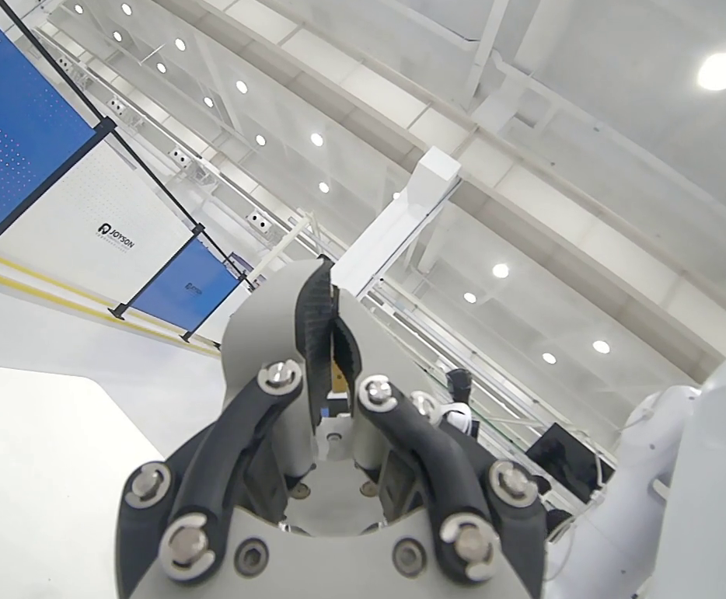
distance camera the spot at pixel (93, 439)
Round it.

0.54 m.

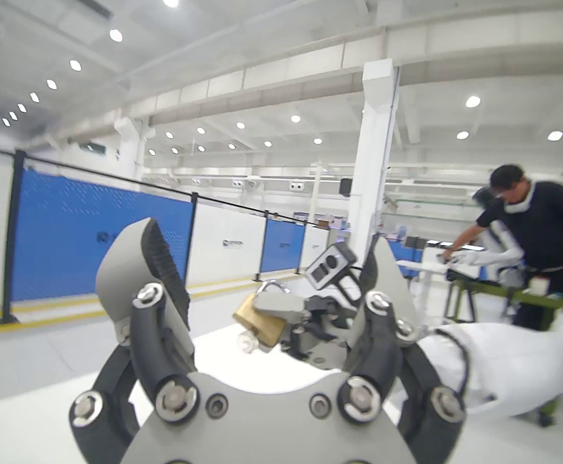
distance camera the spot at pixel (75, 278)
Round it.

1.77 m.

